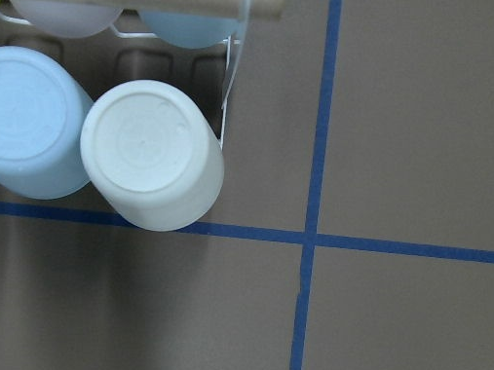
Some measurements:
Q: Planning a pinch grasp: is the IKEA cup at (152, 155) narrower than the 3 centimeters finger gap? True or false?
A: False.
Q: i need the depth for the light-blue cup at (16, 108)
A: Approximately 19.8 centimeters.
